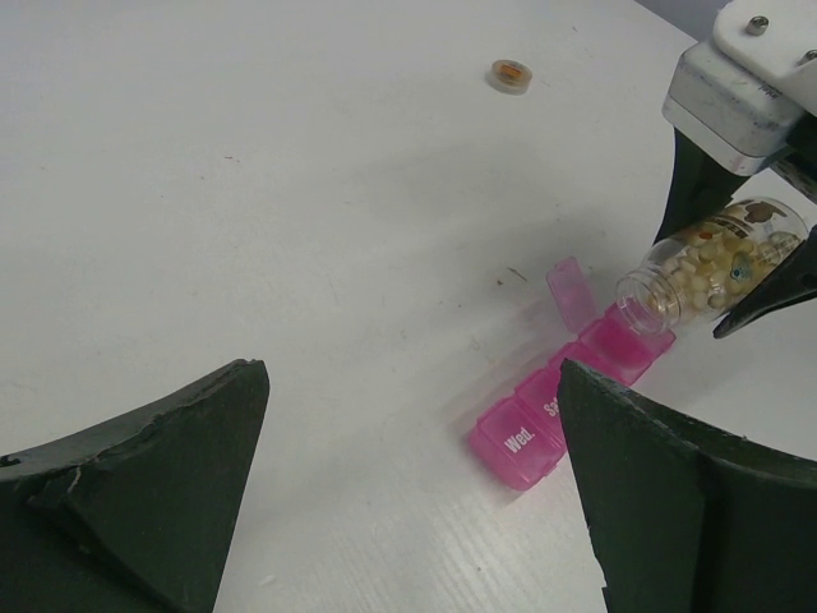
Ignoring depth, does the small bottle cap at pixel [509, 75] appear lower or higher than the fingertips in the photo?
Higher.
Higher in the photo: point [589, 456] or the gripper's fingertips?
The gripper's fingertips.
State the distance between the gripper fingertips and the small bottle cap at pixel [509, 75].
About 40.5cm.
